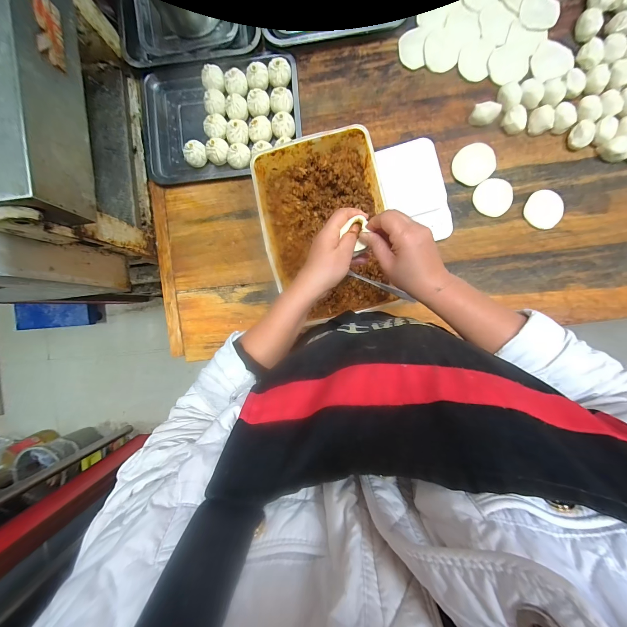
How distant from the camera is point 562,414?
0.560ft

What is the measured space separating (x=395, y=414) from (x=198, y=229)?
23.45 inches

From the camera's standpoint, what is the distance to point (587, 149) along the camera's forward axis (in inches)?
21.80

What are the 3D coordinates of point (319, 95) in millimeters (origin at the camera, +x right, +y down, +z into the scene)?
(13, -465, 590)

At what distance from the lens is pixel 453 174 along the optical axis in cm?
57.1

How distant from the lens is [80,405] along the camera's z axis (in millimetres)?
1531

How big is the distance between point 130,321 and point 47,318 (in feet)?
1.206

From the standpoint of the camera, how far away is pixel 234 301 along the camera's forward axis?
0.613m

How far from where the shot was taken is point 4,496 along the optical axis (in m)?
0.919

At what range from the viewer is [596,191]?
0.562 m

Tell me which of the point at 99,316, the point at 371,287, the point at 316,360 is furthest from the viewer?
the point at 99,316

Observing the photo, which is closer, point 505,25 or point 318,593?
point 318,593

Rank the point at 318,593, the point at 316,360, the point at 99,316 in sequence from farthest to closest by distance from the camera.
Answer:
1. the point at 99,316
2. the point at 316,360
3. the point at 318,593

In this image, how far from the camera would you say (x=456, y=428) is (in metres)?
0.158

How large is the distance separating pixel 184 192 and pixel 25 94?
12.32 inches

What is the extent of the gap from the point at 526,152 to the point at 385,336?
601mm

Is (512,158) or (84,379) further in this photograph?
(84,379)

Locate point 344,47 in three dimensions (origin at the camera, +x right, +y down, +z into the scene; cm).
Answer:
(6.6, -55.7, 57.7)

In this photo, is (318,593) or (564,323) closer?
(318,593)

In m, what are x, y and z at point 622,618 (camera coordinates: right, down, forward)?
(0.109, 0.108, 0.098)

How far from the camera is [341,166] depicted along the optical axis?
0.503 metres

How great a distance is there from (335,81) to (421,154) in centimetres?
24.9

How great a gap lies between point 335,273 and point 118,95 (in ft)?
2.221
